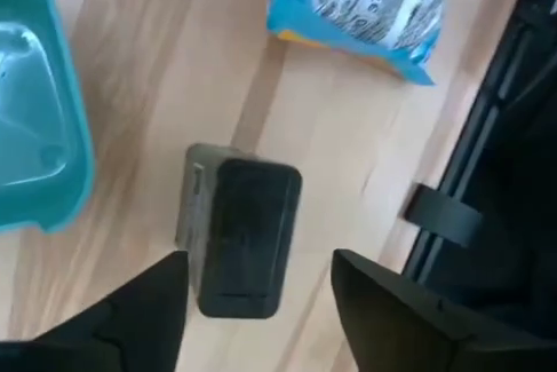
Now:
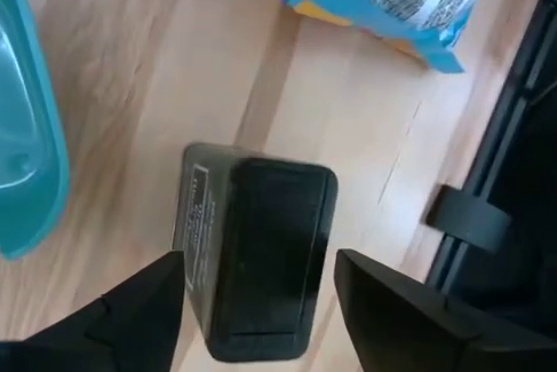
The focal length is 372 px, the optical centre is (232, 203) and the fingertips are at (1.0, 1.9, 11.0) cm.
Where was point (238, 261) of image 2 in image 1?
[221, 237]
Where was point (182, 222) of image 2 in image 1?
[184, 210]
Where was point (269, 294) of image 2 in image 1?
[246, 263]
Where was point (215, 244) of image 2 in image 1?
[206, 226]
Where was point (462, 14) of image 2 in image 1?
[430, 36]
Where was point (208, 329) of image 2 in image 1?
[199, 291]
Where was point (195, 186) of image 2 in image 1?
[194, 180]
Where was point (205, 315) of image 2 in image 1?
[197, 280]
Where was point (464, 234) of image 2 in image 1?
[439, 229]
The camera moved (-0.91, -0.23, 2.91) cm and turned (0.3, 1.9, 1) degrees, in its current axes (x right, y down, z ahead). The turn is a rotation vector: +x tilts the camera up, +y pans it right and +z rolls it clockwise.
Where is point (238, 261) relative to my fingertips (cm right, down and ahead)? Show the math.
Same point in image 1: (221, 237)
Lens distortion: small
With the camera's turn undone = (221, 237) rotated by (-0.3, -1.9, -1) degrees = (209, 239)
Shift in x = 209 - 238 = -29 px
Pixels from centre = 209 - 232 = -23 px
Depth = (focal length * move right - pixels from centre * move ahead) / shift = (372 * (-0.91) - (-23) * 2.91) / (-29) = (-338.52 - (-66.93)) / (-29) = -271.59 / (-29) = 9.4 cm
Right of the camera = (x - centre x) * depth / focal length = (238 - 232) * 9.4 / 372 = 0.2 cm
Down from the camera = (y - centre y) * depth / focal length = (261 - 203) * 9.4 / 372 = 1.5 cm
Offset = (right, down, depth) - fingertips = (0.2, 1.5, 9.4) - (1.0, 1.9, 11.0) = (-0.8, -0.4, -1.6) cm
Would the fingertips close on that exact spot? yes
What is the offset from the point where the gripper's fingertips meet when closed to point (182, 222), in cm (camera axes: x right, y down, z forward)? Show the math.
Same point in image 1: (184, 210)
Lens distortion: small
With the camera's turn undone = (184, 210) rotated by (-0.3, -1.9, -1) degrees = (172, 213)
Shift in x = 172 - 182 = -10 px
Pixels from centre = 172 - 232 = -60 px
Depth = (focal length * move right - pixels from centre * move ahead) / shift = (372 * (-0.91) - (-60) * 2.91) / (-10) = (-338.52 - (-174.6)) / (-10) = -163.92 / (-10) = 16.4 cm
Right of the camera = (x - centre x) * depth / focal length = (182 - 232) * 16.4 / 372 = -2.2 cm
Down from the camera = (y - centre y) * depth / focal length = (222 - 203) * 16.4 / 372 = 0.8 cm
Offset = (right, down, depth) - fingertips = (-2.2, 0.8, 16.4) - (1.0, 1.9, 11.0) = (-3.2, -1.1, 5.4) cm
Would the fingertips close on that exact spot? no
